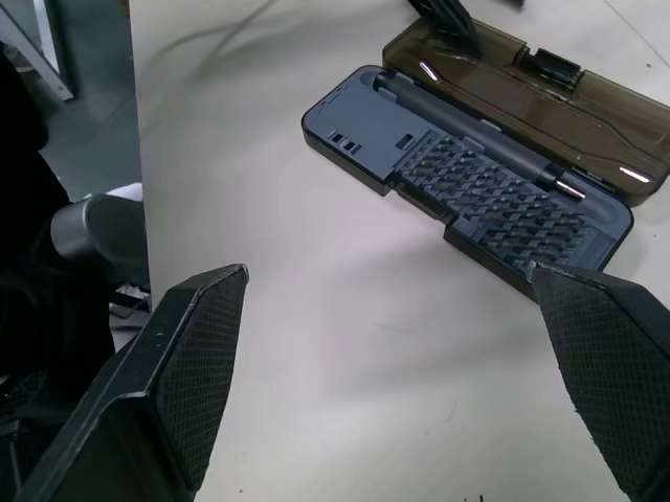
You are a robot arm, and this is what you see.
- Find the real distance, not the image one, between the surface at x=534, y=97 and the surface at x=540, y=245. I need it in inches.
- Approximately 4.5 in.
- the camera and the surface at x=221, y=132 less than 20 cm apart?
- No.
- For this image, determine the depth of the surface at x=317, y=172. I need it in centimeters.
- Looks like 27.2 cm.
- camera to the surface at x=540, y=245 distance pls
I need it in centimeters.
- It's 23.0 cm away.
